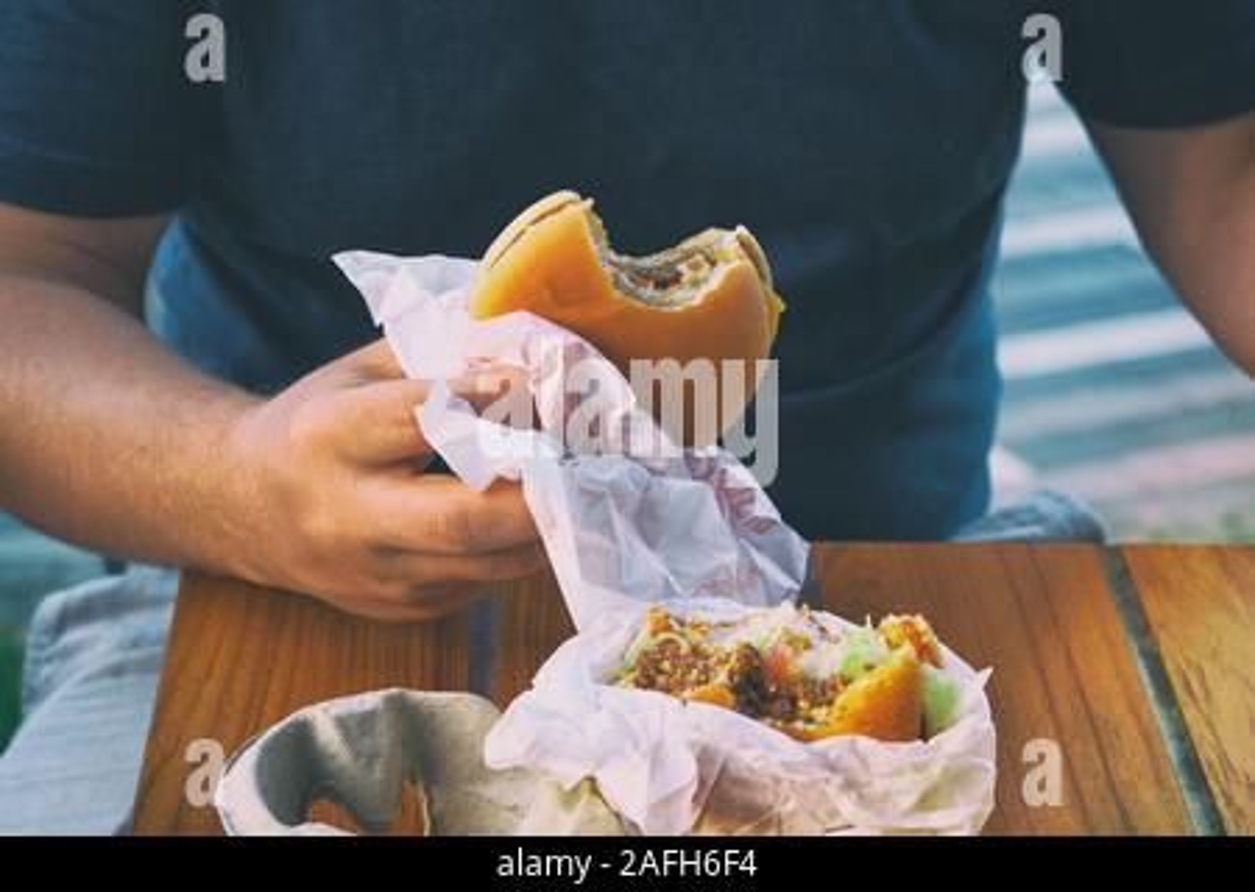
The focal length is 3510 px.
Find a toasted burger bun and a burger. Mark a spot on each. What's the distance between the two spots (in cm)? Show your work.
Toasted burger bun: pixel (640, 299), depth ~ 125.7 cm
Burger: pixel (801, 673), depth ~ 115.9 cm
Gap across the image ~ 13.8 cm
Depth gap = 125.7 - 115.9 = 9.8 cm
Straight-line distance = sqrt(gap across the image**2 + depth gap**2) = sqrt(13.8**2 + 9.8**2) = 16.9 cm
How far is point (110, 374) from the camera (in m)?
1.427
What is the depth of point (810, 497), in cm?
160.9
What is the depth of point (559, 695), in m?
1.150
